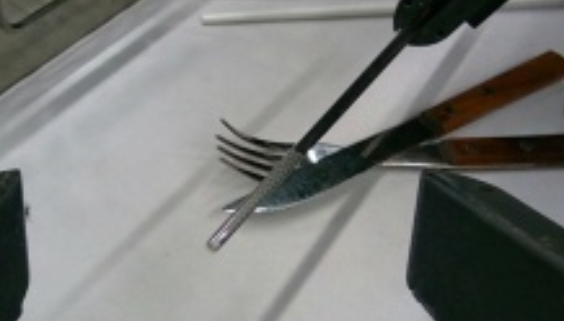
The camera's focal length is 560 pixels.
Quick one: depth of the fork at <262, 154> (centimetres)? Format: JSON
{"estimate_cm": 23.5}
Determine whether point <133, 11> is positioned farther from the camera than point <296, 286>. Format: JSON
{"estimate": true}
is point <285, 270> behind point <423, 130> depth-wise
Format: JSON
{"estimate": false}
Point <428, 262> and point <316, 231>: which is further from the camera? Format: JSON
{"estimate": "point <316, 231>"}
Where along the depth axis is point <316, 306>, counting from the camera (centimetres)? Format: JSON
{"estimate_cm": 20.5}
